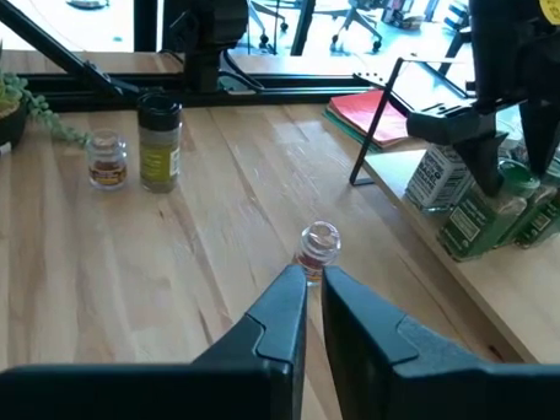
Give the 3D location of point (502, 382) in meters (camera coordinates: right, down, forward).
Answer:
(0.020, 0.015, 0.035)

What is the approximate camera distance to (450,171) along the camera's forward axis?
1.399 ft

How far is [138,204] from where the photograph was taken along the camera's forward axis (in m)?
0.45

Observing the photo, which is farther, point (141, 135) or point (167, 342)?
point (141, 135)

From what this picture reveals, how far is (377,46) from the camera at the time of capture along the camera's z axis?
11.027 ft

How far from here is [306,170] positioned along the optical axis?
22.16 inches

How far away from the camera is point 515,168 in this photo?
37.2cm

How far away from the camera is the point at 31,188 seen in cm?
42.9

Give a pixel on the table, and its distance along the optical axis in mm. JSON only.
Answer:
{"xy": [209, 260], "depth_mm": 411}

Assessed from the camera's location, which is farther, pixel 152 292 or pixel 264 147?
pixel 264 147

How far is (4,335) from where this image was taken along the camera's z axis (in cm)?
31.2

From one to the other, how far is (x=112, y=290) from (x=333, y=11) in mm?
3568

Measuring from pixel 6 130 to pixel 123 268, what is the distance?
21.5 centimetres

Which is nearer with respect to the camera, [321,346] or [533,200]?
[321,346]

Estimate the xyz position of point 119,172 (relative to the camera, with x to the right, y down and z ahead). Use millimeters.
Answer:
(-180, -42, 446)

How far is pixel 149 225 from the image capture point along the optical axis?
42.8 cm

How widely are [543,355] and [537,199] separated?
14.8 cm

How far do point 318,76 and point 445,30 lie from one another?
3847mm
